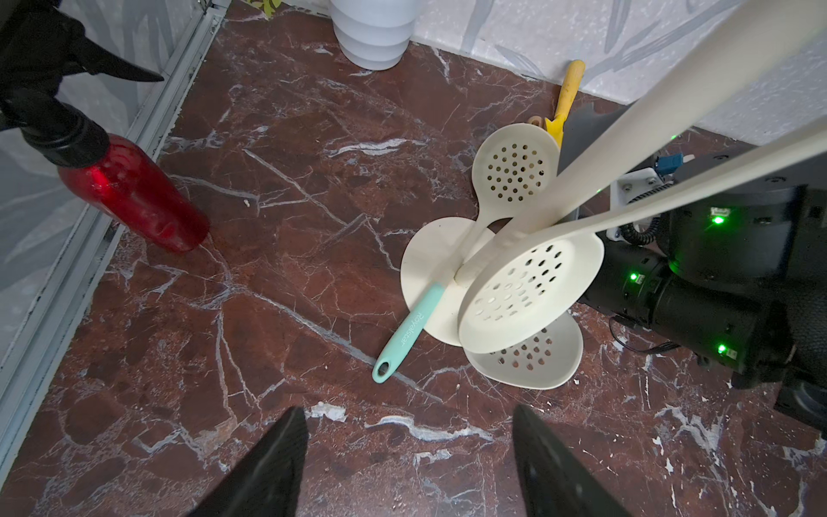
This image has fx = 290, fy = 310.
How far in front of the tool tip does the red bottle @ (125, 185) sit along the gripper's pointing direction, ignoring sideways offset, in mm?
About 137 millimetres along the axis.

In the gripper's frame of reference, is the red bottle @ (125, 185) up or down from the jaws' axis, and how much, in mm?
Offset is 39 millimetres up.

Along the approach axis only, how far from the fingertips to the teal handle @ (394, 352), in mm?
Around 144 millimetres to go.

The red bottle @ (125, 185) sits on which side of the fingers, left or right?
Pretty sure it's left.

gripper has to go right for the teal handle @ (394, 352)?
no

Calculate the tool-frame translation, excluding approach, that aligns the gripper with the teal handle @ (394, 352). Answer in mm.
Go 16 millimetres left and 111 millimetres down.

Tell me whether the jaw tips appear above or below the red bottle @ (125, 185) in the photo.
The jaw tips appear below the red bottle @ (125, 185) in the photo.

